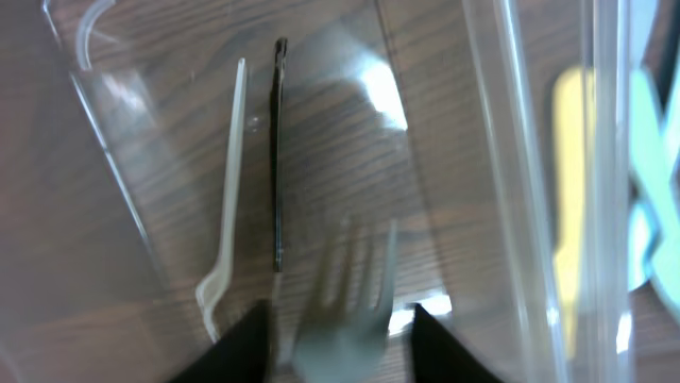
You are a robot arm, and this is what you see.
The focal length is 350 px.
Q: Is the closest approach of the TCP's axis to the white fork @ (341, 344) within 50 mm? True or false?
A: False.
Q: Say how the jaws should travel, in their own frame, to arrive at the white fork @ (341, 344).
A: Right by 1 mm, down by 107 mm, forward by 81 mm.
